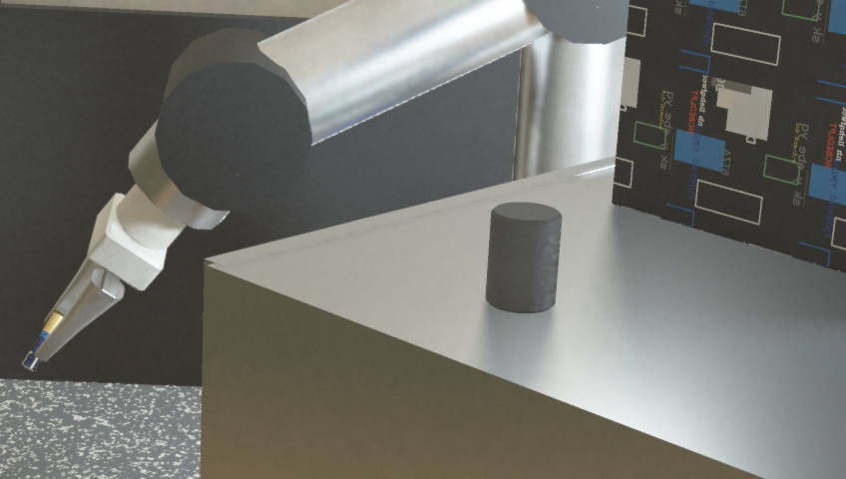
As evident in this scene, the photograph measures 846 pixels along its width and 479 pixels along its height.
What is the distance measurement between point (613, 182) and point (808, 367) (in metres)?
0.231

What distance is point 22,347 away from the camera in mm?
1844

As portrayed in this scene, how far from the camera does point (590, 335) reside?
65.3cm

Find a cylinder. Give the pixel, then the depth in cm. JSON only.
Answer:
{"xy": [523, 256], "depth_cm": 66.4}

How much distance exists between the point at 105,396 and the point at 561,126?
19.67 inches

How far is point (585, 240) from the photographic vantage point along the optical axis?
2.496ft

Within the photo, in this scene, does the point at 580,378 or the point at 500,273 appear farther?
the point at 500,273

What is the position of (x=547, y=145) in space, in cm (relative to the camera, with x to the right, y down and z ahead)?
(8.6, -6.5, 128.9)

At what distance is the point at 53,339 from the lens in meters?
1.304

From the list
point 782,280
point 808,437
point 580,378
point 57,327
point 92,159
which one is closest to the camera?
point 808,437

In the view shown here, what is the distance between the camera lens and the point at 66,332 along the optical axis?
4.257 feet

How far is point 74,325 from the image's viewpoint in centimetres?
129.2

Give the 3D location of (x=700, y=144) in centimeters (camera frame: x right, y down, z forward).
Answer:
(11.6, -4.0, 77.5)

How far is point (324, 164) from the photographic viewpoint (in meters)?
1.796

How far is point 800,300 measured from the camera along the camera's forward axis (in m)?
0.702

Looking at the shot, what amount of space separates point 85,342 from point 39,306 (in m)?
0.058

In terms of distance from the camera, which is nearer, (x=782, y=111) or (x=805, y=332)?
(x=805, y=332)

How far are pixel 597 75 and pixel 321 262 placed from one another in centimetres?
59.2
